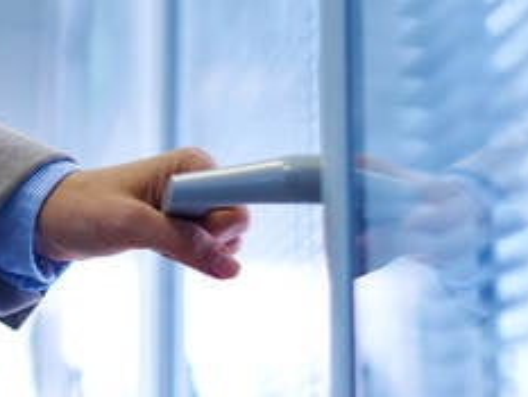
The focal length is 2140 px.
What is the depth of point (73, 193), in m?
1.55
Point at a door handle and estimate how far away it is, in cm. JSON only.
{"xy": [245, 187], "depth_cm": 132.4}
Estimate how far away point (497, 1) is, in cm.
114.9
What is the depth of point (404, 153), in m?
1.25
